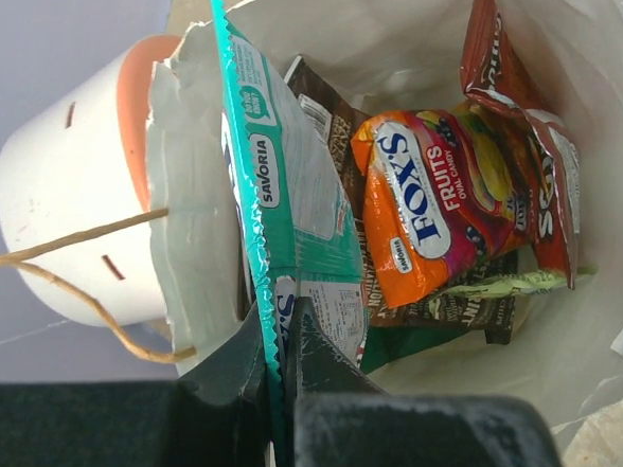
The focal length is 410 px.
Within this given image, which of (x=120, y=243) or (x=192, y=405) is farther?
(x=120, y=243)

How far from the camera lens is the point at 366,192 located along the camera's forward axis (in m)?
0.280

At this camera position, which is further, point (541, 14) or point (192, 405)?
point (541, 14)

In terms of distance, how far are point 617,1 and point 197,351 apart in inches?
9.26

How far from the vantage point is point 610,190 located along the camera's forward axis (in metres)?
0.216

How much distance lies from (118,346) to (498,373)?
0.537 meters

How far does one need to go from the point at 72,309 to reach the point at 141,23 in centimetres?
38.3

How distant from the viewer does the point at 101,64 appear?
1.673ft

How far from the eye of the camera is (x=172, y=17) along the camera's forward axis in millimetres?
542

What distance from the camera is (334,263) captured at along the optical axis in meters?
0.174

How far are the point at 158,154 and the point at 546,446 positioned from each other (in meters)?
0.200

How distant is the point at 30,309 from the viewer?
57.1cm

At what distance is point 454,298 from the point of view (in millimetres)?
330

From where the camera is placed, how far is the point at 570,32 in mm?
200

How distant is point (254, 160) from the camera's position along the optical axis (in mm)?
115

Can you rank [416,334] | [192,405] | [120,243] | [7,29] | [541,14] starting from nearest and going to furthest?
1. [192,405]
2. [541,14]
3. [120,243]
4. [416,334]
5. [7,29]

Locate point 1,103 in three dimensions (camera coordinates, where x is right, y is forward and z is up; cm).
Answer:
(-33.2, 43.7, 14.0)

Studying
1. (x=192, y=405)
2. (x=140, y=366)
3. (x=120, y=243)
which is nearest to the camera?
(x=192, y=405)

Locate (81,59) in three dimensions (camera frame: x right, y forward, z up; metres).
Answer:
(-0.275, 0.488, 0.207)

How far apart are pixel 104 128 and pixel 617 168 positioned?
0.302 metres

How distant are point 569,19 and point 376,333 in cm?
24.3

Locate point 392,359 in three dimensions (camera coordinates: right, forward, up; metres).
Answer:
(0.072, 0.366, -0.113)

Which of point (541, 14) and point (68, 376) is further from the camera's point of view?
point (68, 376)
